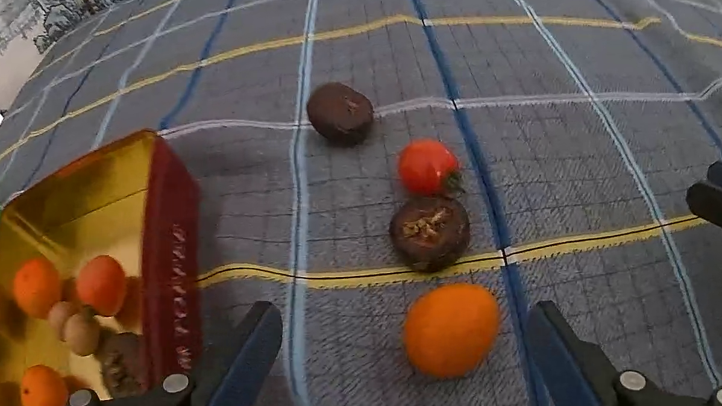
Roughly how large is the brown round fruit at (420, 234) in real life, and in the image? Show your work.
Real size ≈ 3.7 cm
Edge pixels: (389, 234), (469, 234)
Size in the image = 469 - 389 = 80 px
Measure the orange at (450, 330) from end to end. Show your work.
Real size ≈ 3.7 cm
Edge pixels: (403, 330), (498, 330)
Size in the image = 498 - 403 = 95 px
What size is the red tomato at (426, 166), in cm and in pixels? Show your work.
Real size ≈ 3.0 cm
Edge pixels: (398, 169), (459, 164)
Size in the image = √((459 - 398)² + (169 - 164)²) = 61 px
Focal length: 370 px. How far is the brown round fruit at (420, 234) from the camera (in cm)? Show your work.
Distance from the camera = focal length · real size / size in the image = 370 · 3.7 / 80 = 17.1 cm
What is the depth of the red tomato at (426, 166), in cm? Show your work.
Distance from the camera = focal length · real size / size in the image = 370 · 3.0 / 61 = 18.2 cm
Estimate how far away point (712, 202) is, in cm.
14.0
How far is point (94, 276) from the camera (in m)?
0.146
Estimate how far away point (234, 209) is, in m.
0.199
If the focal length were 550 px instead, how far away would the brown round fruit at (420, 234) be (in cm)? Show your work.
Distance from the camera = focal length · real size / size in the image = 550 · 3.7 / 80 = 25.4 cm
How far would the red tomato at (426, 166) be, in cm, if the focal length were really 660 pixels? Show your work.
Distance from the camera = focal length · real size / size in the image = 660 · 3.0 / 61 = 32.5 cm
